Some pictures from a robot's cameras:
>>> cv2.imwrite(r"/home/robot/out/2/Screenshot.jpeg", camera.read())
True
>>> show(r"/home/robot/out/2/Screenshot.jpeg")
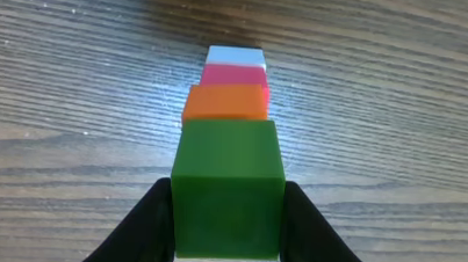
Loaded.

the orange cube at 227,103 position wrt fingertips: 0.0 centimeters to the left; 1.3 centimeters up; 2.7 centimeters forward.
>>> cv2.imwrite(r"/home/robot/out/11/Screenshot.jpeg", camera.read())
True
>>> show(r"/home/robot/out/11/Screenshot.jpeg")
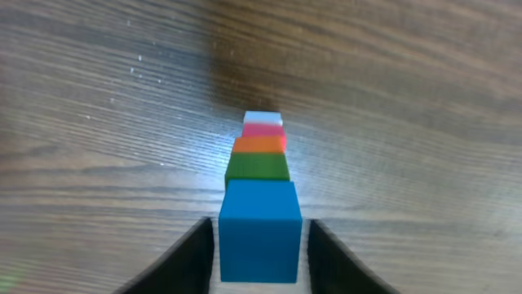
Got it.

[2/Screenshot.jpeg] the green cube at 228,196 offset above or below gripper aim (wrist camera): 1.1 centimeters up.
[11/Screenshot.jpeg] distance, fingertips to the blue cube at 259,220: 1.9 centimeters.
